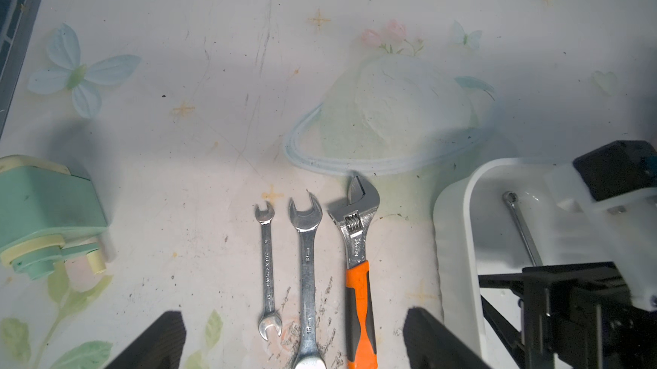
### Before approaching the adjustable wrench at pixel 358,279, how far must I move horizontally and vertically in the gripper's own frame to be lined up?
right by 0.065m, down by 0.118m

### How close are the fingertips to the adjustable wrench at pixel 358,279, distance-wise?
0.177m

